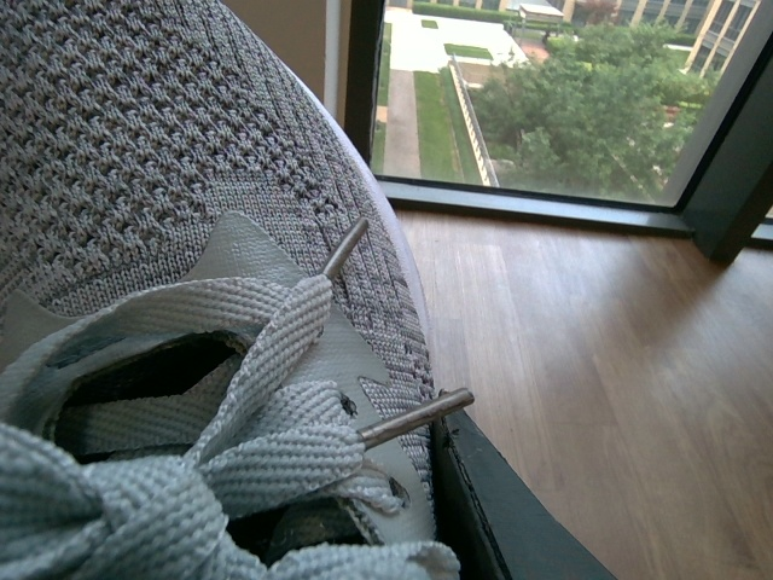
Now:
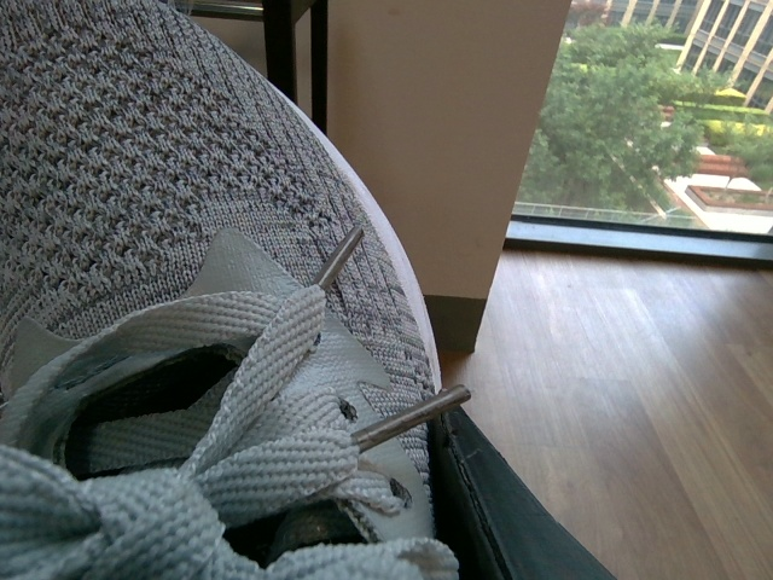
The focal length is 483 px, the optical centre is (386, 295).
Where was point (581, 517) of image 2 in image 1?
[570, 515]
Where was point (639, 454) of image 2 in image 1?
[631, 455]
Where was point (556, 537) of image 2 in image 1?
on the gripper
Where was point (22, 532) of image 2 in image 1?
on the gripper
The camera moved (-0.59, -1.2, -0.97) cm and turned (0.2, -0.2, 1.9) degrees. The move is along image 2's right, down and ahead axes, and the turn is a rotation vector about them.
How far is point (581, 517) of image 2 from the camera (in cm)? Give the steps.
Match in image 1: (570, 515)
Lens distortion: small
With the camera's turn undone = (570, 515) rotated by (-0.2, 0.2, -1.9) degrees = (579, 511)
Parallax in y = 511 − 517 = -6 px, too small to triangulate
Estimated depth ≈ 64.2 cm
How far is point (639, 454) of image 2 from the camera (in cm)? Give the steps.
Match in image 1: (631, 455)
Lens distortion: small
With the camera's turn undone = (631, 455) rotated by (-0.2, 0.2, -1.9) degrees = (639, 449)
Parallax in y = 449 − 454 = -5 px, too small to triangulate
Estimated depth ≈ 73.2 cm
